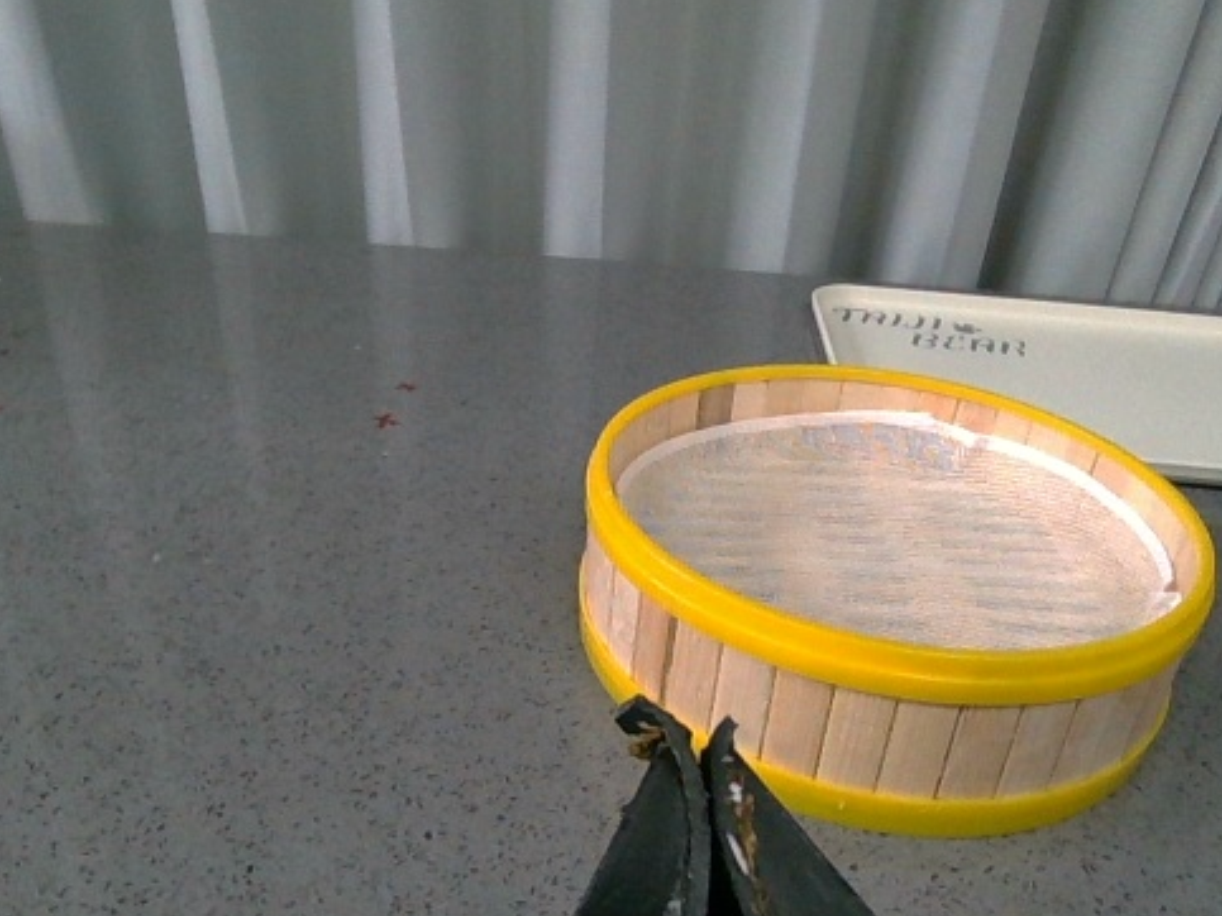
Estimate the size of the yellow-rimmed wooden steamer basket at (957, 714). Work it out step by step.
Physical span ≈ 18.2 cm
Edges: (589, 541), (1179, 659)
Span in pixels = √((1179 − 589)² + (659 − 541)²) = 602 px
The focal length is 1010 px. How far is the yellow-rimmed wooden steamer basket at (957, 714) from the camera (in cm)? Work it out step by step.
Depth = focal length × physical span ÷ span in pixels = 1010 × 18.2 ÷ 602 = 30.5 cm
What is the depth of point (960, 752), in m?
0.288
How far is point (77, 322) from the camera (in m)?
0.654
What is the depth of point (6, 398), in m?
0.546
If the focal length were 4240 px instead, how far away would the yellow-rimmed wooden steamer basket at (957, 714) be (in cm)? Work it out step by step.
Depth = focal length × physical span ÷ span in pixels = 4240 × 18.2 ÷ 602 = 128.2 cm
